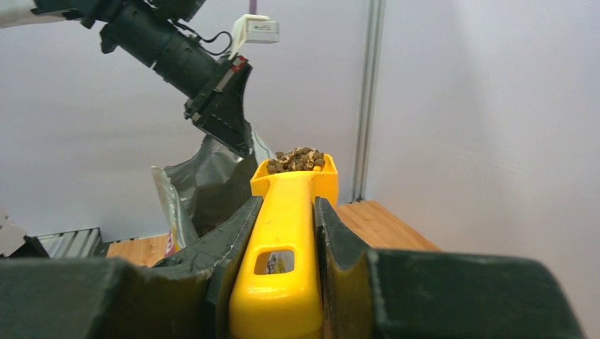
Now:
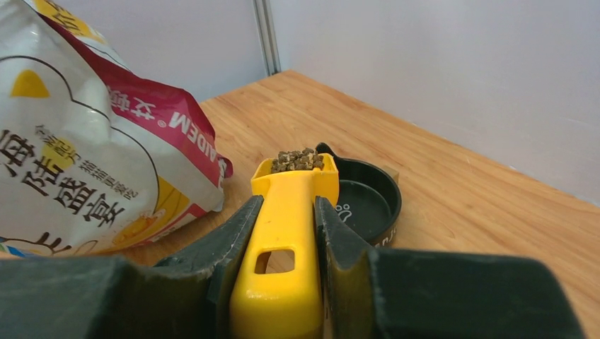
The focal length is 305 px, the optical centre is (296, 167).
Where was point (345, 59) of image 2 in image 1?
[431, 212]
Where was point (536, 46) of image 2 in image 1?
out of view
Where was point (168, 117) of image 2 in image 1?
hidden
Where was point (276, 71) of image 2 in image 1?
[360, 198]
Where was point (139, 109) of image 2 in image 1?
hidden
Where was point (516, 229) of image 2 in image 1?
out of view
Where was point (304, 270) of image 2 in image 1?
moved
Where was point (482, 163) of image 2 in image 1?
out of view
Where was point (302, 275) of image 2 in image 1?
moved
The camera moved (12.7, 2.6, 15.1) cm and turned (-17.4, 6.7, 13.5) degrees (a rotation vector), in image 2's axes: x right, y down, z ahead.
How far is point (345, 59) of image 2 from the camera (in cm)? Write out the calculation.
Match in image 1: (431, 212)
Lens distortion: small
Without the rotation = (431, 212) rotated by (17.4, -6.7, -13.5) degrees = (388, 92)
Parallax in x = 388 - 345 = 43 px
Pixels from centre = 388 - 296 = 92 px
Depth = (focal length * move right - pixels from centre * move ahead) / parallax = (305 * 12.7 - 92 * 15.1) / 43 = (3873.5 - 1389.2) / 43 = 2484.3 / 43 = 57.8 cm
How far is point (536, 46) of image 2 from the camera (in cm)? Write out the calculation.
Match in image 1: out of view, so can't triangulate
Depth by eye ≈ 31.6 cm
